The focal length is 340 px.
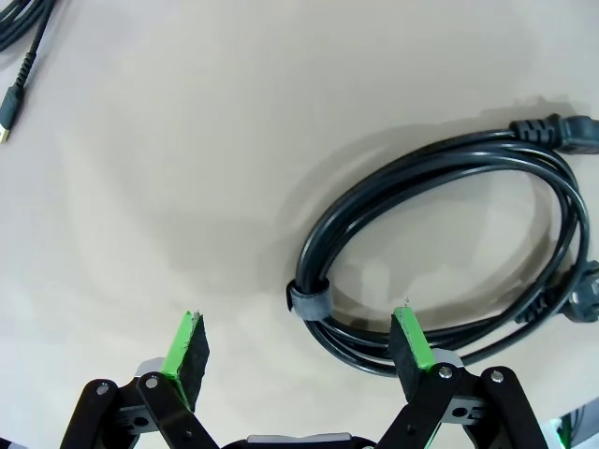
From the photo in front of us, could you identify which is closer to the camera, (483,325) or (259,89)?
(259,89)

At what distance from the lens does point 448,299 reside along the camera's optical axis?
166 millimetres

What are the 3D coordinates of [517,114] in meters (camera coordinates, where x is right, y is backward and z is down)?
(0.105, -0.133, -0.056)

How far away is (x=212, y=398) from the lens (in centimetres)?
19.3

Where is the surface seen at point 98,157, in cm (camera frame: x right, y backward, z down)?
(-9.8, -14.4, -3.6)

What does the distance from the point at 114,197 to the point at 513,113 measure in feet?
0.652

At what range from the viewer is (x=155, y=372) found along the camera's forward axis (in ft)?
0.313

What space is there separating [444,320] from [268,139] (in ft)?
0.431

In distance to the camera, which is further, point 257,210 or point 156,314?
point 156,314

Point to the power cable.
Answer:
(308, 301)

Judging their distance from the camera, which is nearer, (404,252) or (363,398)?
(404,252)

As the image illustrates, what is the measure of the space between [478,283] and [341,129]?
0.357ft

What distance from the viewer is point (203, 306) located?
0.555 feet

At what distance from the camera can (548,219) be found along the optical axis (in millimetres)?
150

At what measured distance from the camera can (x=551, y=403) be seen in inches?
7.97

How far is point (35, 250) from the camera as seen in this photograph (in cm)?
16.1

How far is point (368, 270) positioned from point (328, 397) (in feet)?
0.291

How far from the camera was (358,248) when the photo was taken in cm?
15.7
